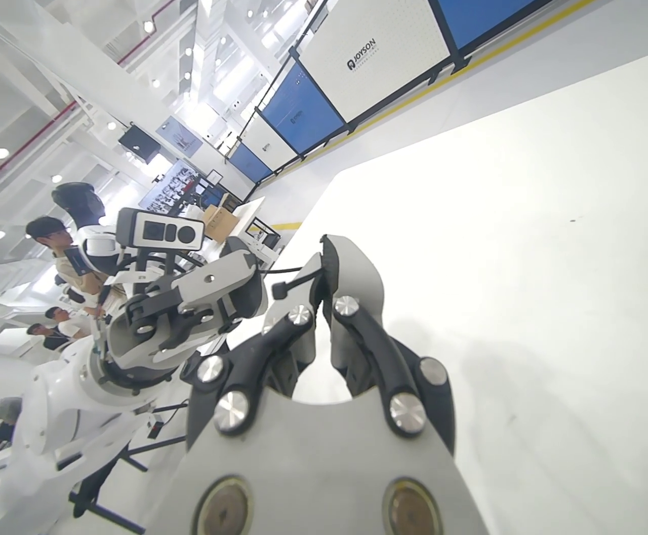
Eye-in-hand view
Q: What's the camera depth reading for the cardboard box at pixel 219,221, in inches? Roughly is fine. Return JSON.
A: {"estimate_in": 63}
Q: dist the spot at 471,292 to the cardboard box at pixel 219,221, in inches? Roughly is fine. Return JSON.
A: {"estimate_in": 66}
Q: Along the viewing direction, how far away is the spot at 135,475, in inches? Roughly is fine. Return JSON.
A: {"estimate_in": 80}
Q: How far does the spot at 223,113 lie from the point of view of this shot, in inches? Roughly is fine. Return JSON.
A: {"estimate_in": 186}
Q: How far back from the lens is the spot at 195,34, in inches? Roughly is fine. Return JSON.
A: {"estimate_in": 164}
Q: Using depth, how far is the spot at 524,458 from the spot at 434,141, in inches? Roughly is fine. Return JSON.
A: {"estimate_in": 18}
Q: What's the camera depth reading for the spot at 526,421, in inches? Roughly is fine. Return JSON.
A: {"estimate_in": 6}
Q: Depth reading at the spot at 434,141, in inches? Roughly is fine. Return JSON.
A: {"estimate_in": 17}
